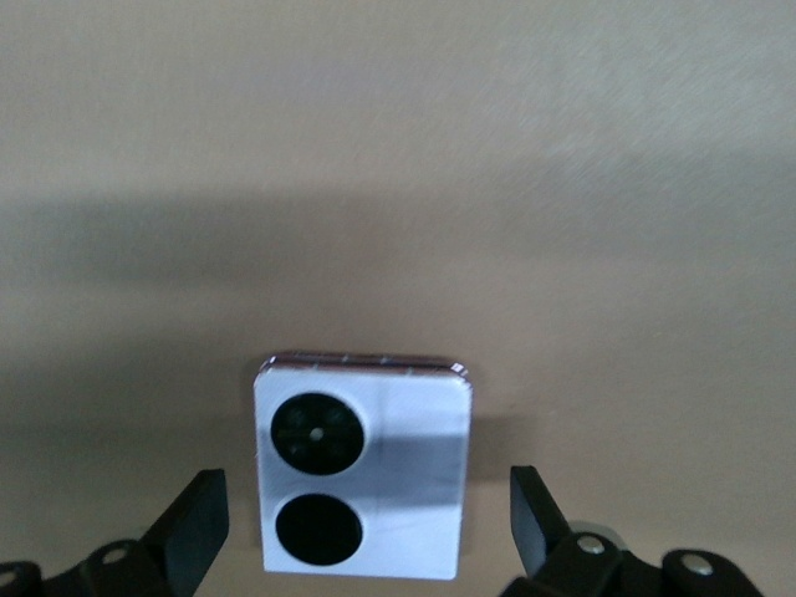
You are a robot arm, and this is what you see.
Query: how much left or right till im lined up with the phone at (366, 467)
Result: 0.1 cm left.
